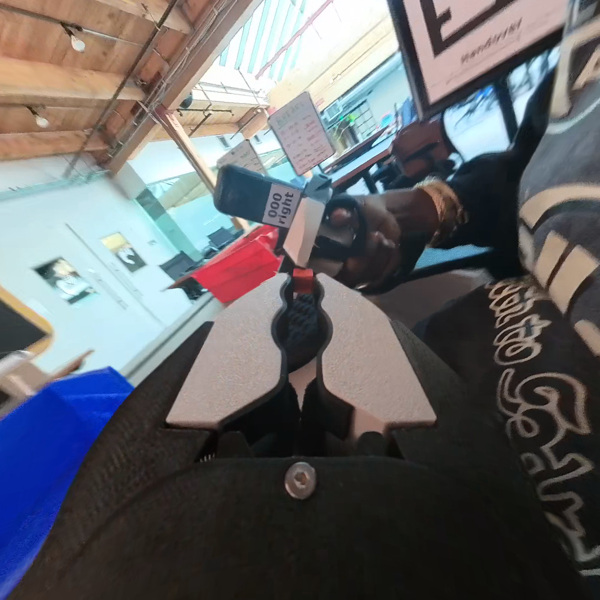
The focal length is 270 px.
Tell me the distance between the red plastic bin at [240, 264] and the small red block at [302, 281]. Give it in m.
0.435 meters.
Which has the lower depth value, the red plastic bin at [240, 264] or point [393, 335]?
Point [393, 335].
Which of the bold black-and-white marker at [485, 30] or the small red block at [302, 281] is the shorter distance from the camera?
The small red block.
